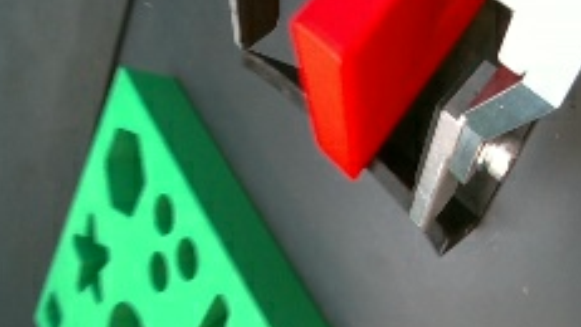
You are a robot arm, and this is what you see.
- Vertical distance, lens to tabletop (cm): 22.8
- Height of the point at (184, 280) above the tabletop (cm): 4.9
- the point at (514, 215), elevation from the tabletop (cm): 0.0
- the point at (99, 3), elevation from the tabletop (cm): 2.4
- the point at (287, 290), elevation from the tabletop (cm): 1.6
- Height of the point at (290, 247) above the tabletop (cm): 0.0
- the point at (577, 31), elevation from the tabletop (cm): 15.1
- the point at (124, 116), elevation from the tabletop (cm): 4.9
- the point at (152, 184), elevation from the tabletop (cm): 4.9
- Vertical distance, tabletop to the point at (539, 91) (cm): 12.7
